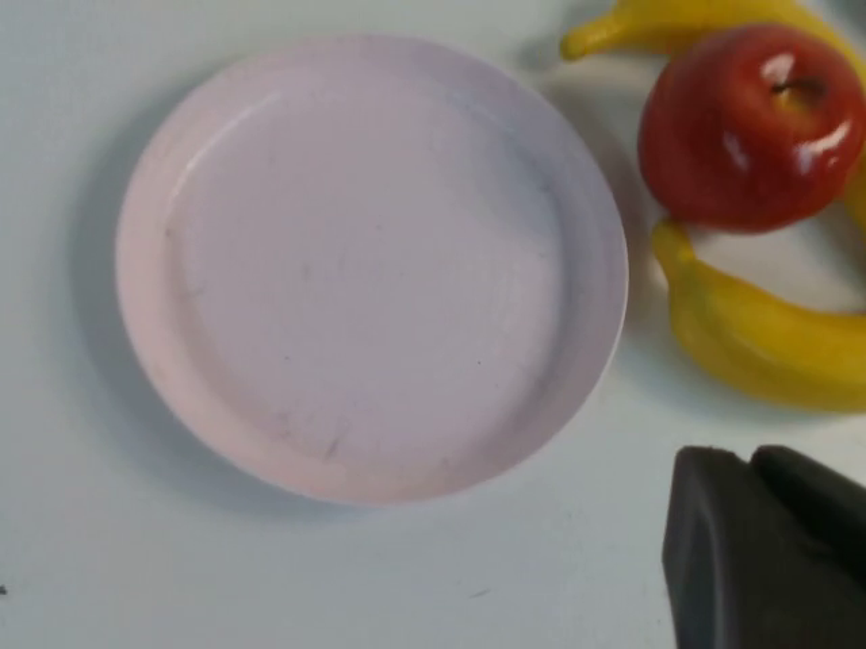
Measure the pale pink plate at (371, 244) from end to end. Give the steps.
Physical span: about 18.5 cm
Edges: (134, 345), (610, 193)
Span in the image = sqrt((610 - 134)^2 + (345 - 193)^2) = 500 px
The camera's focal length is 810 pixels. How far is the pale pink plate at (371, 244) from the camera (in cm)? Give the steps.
Distance from the camera = focal length * physical span / span in the image = 810 * 18.5 / 500 = 30.0 cm
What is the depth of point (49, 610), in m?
0.272
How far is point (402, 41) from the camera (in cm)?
32.9
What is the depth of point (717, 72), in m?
0.281
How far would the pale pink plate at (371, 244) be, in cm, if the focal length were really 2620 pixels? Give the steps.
Distance from the camera = focal length * physical span / span in the image = 2620 * 18.5 / 500 = 96.9 cm
